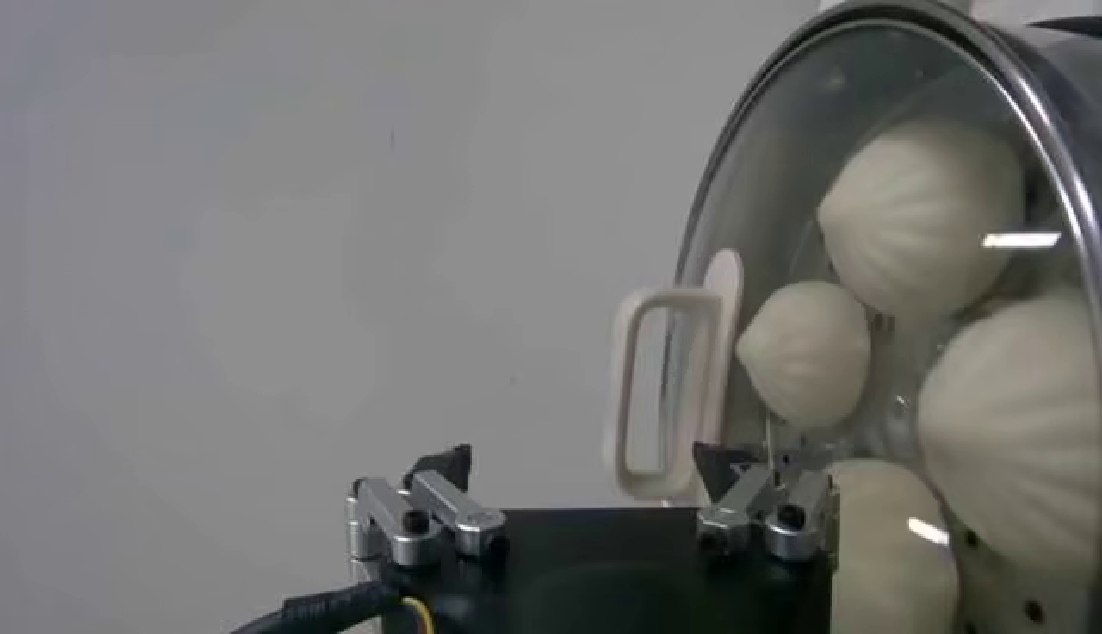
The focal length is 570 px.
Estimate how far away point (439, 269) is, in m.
0.56
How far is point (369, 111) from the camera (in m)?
0.54
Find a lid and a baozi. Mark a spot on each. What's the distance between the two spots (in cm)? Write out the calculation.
Lid: pixel (758, 190), depth ≈ 30.0 cm
Baozi: pixel (922, 207), depth ≈ 20.2 cm
Difference in the image plane ≈ 3.8 cm
Depth difference = 30.0 - 20.2 = 9.8 cm
Distance = sqrt(difference in the image plane^2 + depth difference^2) = sqrt(3.8^2 + 9.8^2) = 10.5 cm
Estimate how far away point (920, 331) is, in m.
0.24
